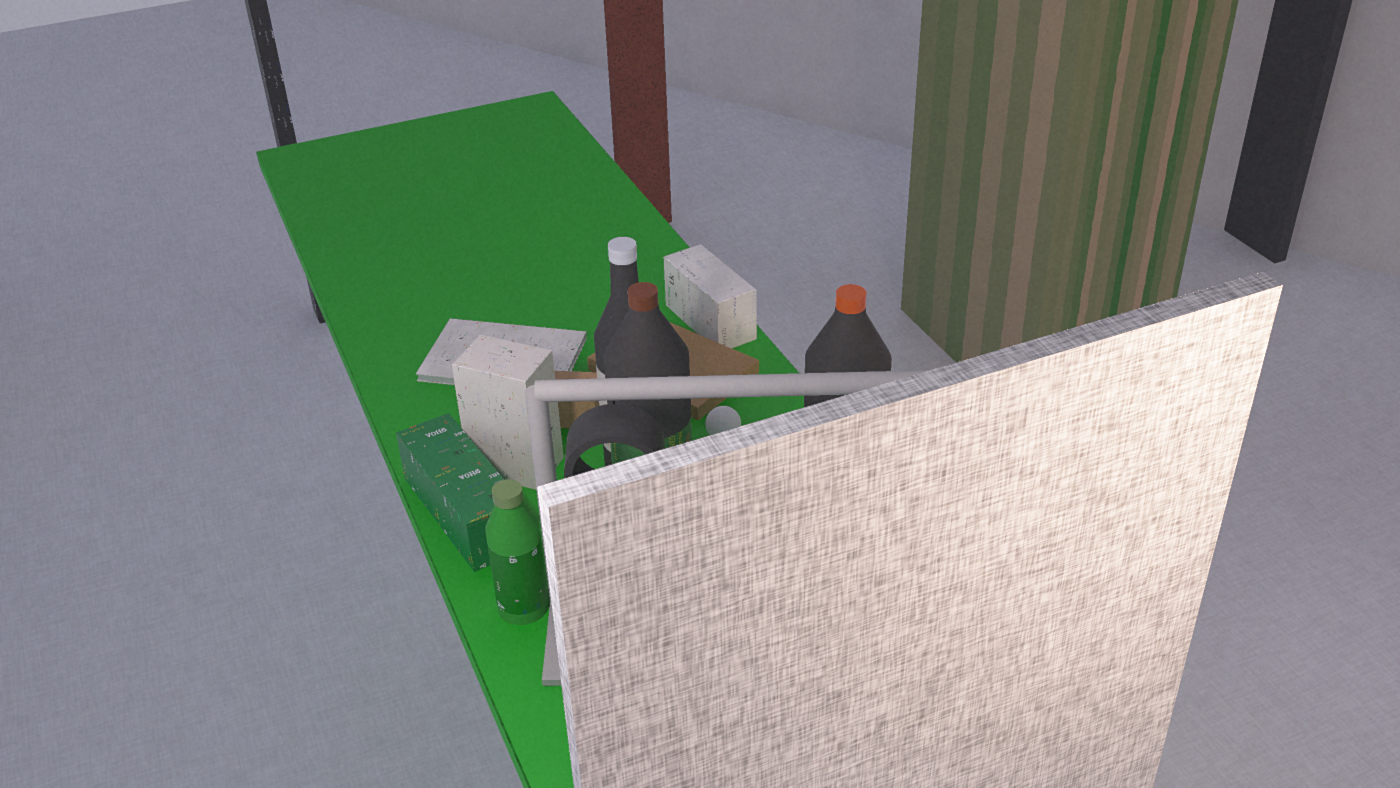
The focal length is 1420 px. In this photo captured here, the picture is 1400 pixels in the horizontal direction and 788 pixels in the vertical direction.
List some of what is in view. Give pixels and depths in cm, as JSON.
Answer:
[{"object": "ball", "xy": [722, 420], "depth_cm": 168.7}]

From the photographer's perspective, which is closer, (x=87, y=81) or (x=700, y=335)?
(x=700, y=335)

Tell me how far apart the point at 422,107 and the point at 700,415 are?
3173mm

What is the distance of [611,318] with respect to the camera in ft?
5.053

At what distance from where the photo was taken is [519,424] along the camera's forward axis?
1598 millimetres

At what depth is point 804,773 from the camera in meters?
1.081

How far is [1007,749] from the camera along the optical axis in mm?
1184

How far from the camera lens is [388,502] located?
304.9cm

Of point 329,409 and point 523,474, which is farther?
point 329,409

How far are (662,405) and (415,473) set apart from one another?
34.1 centimetres

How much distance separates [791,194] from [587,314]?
2243 millimetres

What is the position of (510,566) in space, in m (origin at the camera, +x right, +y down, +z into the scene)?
(-0.190, 0.173, 1.427)

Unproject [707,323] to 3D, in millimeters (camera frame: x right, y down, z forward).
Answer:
(10, -92, 1863)

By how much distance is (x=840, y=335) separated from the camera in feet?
4.615

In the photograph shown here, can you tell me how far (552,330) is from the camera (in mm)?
1896

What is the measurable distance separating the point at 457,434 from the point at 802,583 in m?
0.754

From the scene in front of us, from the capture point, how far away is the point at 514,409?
1587 millimetres

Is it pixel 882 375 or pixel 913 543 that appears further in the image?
pixel 882 375
